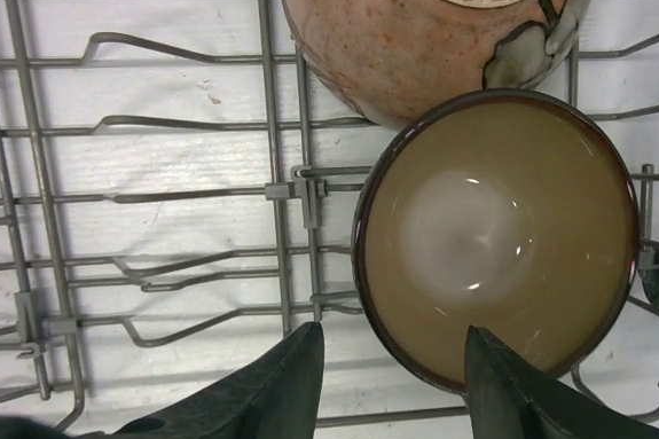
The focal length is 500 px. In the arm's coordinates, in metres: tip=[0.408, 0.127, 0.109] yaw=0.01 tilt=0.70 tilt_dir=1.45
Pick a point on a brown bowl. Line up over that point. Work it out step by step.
Brown bowl: pixel (495, 242)
Where the gripper would land: (384, 307)
Gap right in the image ≈ 0.049 m
Gap up in the image ≈ 0.019 m
Image right, in the arm's axes = (cos(yaw), sin(yaw)) = (cos(0.01), sin(0.01)) = (1.000, 0.010)
Image up, in the arm's axes = (-sin(yaw), cos(yaw)) = (-0.010, 1.000)
Move = gap right · image right + gap up · image up = 0.049 · (1.000, 0.010) + 0.019 · (-0.010, 1.000) = (0.049, 0.019) m
Target = tip + move = (0.408, 0.127) + (0.049, 0.019) = (0.457, 0.146) m
Length of the move = √(0.049² + 0.019²) = 0.053 m
Lined up already (within 0.02 m)? 0.053 ≥ 0.02, so no
